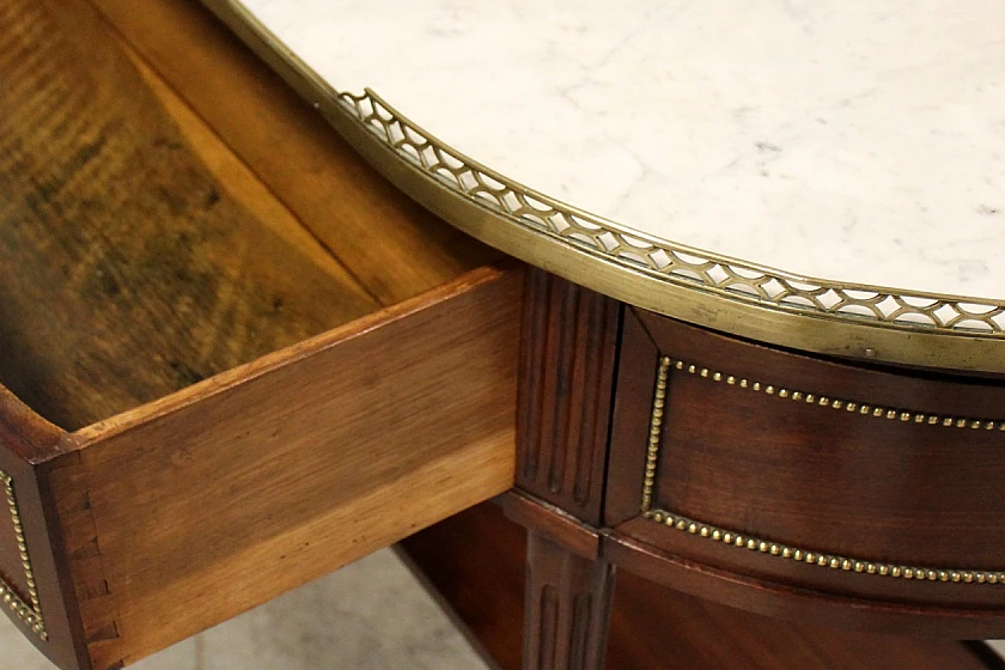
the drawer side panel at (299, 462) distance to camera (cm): 153
